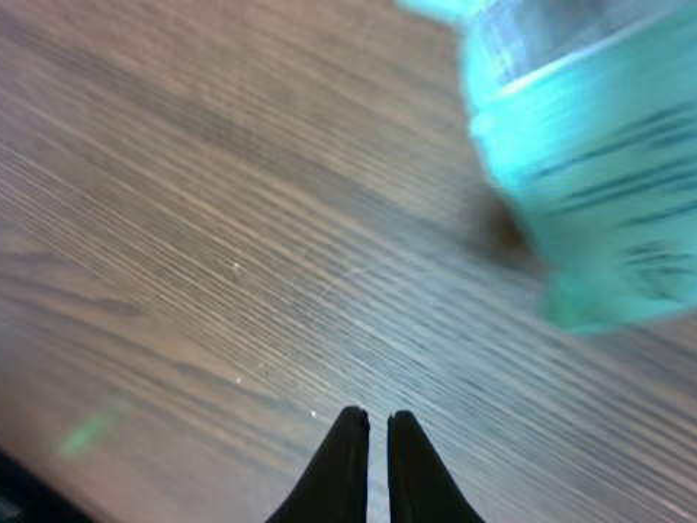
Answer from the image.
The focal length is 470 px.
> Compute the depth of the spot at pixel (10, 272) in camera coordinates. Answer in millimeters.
About 228 millimeters.
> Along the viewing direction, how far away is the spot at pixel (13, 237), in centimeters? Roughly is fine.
21 centimeters or so.
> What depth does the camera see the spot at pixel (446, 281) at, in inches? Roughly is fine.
Its depth is about 5 inches.
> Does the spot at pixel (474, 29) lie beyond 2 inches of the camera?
Yes
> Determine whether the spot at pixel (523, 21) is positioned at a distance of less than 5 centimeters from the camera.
No
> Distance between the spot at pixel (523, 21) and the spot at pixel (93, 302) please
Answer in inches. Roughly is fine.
Roughly 8 inches.
